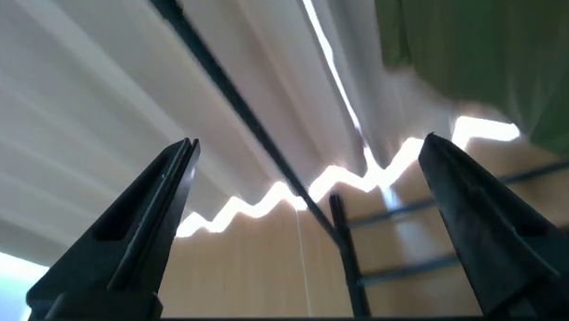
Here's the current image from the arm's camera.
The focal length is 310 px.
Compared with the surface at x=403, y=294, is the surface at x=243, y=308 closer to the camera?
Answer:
no
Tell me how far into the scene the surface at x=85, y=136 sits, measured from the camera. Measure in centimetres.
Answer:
~79.3 centimetres
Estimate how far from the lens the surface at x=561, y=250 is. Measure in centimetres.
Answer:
~9.5 centimetres
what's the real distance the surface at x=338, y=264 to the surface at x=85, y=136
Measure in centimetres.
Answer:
~76.2 centimetres
